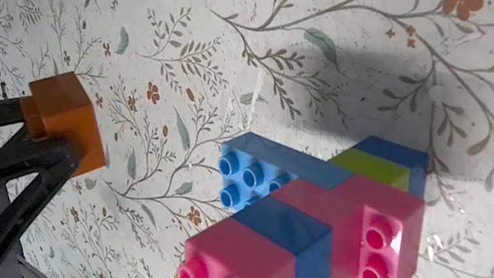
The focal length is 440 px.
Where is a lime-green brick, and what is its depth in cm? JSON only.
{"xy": [355, 160], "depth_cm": 19.6}
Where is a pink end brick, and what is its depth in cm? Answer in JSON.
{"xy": [236, 275], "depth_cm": 12.7}
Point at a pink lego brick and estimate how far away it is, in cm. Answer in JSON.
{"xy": [332, 209], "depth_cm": 15.8}
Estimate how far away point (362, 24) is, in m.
0.211
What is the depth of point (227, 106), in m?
0.290
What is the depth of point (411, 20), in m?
0.194
